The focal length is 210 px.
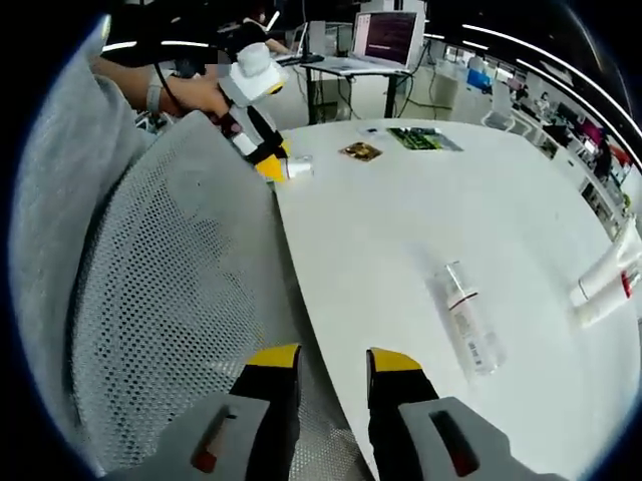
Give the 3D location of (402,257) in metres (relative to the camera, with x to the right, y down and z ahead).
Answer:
(0.076, 0.006, 0.230)

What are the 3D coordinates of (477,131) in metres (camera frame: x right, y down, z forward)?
(0.476, -0.399, 0.501)

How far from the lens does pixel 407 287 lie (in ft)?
0.687

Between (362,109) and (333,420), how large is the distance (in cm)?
211.3

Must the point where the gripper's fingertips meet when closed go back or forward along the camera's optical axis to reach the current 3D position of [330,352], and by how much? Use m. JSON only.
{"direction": "forward", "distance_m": 0.046}

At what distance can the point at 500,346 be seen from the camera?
0.141 metres

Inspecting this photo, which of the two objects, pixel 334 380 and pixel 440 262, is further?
pixel 440 262

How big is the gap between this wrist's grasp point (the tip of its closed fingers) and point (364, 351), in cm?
6.0

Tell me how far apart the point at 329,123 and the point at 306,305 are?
0.432m

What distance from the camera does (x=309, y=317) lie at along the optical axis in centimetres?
19.3

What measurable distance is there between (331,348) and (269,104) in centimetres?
177.0

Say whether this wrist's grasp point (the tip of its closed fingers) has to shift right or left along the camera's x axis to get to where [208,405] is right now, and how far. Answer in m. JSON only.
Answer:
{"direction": "left", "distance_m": 0.055}

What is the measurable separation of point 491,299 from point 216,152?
360mm

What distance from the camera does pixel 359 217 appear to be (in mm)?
262

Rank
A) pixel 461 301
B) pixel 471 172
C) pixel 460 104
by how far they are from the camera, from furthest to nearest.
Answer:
pixel 460 104
pixel 471 172
pixel 461 301

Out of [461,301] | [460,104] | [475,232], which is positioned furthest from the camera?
[460,104]

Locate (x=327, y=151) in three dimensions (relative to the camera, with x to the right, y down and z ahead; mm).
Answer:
(-13, -182, 357)

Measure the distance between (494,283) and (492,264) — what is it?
0.029 m

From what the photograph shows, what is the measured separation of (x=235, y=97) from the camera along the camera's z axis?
0.607ft

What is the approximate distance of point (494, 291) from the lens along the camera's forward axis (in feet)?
0.662

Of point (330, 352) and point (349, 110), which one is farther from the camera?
point (349, 110)

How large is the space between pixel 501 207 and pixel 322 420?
40.8cm

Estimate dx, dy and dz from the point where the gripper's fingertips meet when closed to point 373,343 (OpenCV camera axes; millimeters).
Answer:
(24, 28, 50)

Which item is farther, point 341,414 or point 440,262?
point 440,262

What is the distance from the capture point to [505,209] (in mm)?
285

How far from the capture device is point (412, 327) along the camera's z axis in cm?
18.5

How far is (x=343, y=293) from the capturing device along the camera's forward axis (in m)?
0.207
